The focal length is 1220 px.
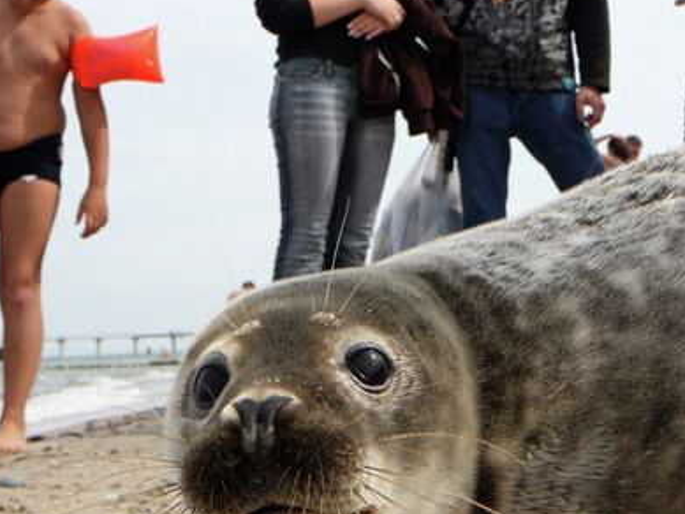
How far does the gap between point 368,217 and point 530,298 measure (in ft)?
9.12

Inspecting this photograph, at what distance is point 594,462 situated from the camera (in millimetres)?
2258

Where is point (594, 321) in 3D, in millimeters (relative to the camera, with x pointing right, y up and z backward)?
(499, -127, -2402)

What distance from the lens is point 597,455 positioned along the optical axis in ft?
7.41

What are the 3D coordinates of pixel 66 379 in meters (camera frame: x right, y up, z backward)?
(-7.84, -3.48, -34.80)

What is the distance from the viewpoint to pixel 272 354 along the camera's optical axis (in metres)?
2.24

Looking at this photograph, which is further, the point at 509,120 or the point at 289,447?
the point at 509,120

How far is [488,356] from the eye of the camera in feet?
7.87

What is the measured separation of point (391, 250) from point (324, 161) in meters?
1.47

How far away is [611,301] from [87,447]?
4.90 meters

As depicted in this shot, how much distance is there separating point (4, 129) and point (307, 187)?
2038 mm

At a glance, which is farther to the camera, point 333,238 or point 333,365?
point 333,238

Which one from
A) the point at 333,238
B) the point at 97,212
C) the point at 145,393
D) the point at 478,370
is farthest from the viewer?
the point at 145,393

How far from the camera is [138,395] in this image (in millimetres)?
19349

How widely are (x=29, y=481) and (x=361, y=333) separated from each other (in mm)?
3664

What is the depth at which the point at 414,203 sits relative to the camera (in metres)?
6.03

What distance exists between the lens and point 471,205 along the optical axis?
17.2 feet

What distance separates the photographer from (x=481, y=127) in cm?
528

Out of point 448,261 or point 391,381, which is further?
point 448,261

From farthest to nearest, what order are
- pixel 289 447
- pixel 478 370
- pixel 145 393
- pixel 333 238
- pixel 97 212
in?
pixel 145 393 → pixel 97 212 → pixel 333 238 → pixel 478 370 → pixel 289 447

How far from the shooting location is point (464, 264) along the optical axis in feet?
8.68

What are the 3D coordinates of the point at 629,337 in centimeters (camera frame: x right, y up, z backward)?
(56, -16, -236)

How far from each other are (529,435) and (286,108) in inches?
113
